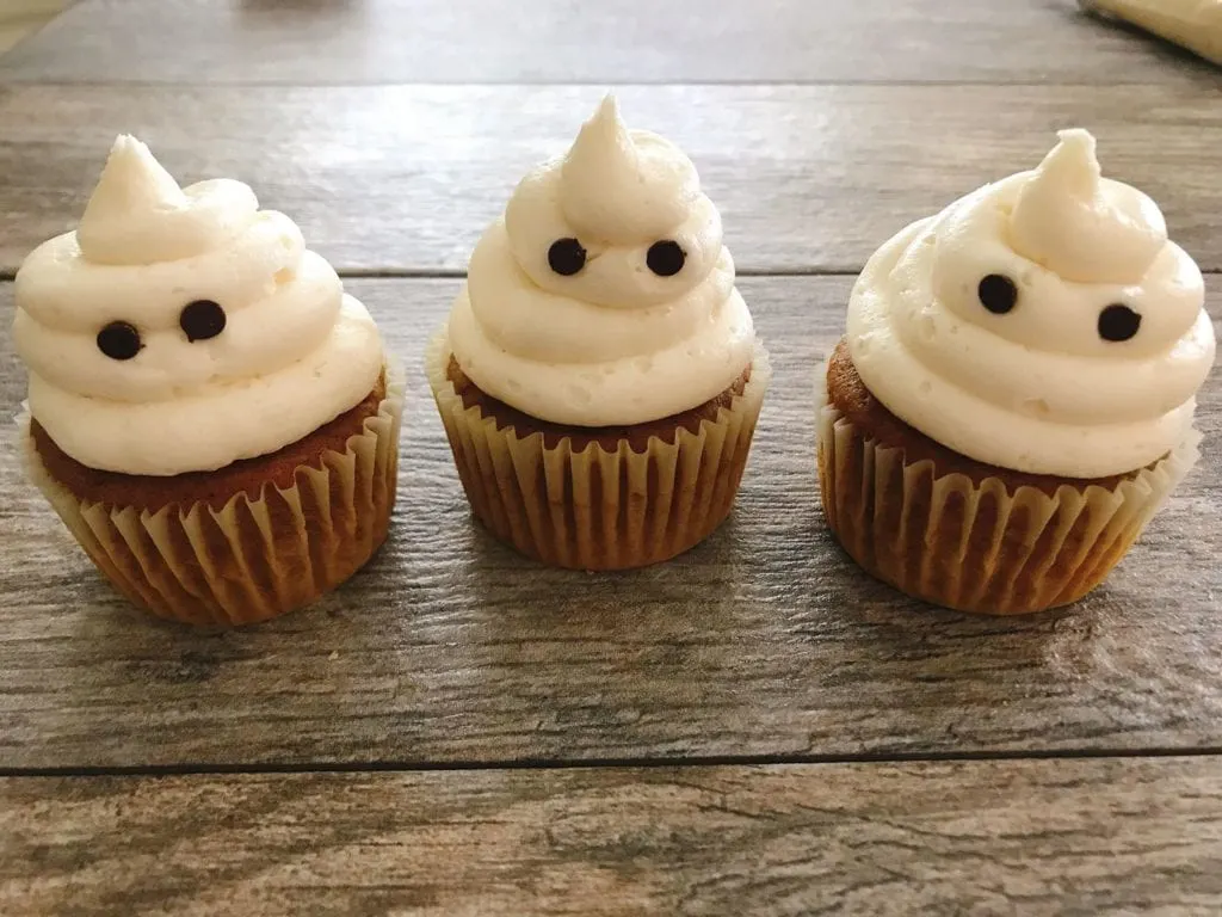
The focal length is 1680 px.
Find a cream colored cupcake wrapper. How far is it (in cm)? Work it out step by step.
Location: (245, 529)
Edges: (98, 562), (392, 500)
Span in the image = √((392 - 98)² + (562 - 500)²) = 300 px
Physical span ≈ 5.7 cm
Depth = focal length · physical span / span in the image = 1680 · 5.7 / 300 = 31.9 cm
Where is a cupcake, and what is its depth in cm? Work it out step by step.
Location: (204, 398)
Edges: (105, 166), (296, 607)
Span in the image = √((296 - 105)² + (607 - 166)²) = 481 px
Physical span ≈ 8.6 cm
Depth = focal length · physical span / span in the image = 1680 · 8.6 / 481 = 30.0 cm
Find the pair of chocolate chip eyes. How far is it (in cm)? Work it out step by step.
Location: (1109, 317)
Edges: (976, 289), (1139, 327)
Span in the image = √((1139 - 976)² + (327 - 289)²) = 167 px
Physical span ≈ 2.9 cm
Depth = focal length · physical span / span in the image = 1680 · 2.9 / 167 = 29.2 cm
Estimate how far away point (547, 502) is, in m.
0.33
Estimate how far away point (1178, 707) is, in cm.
30.9
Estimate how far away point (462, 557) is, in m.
0.34
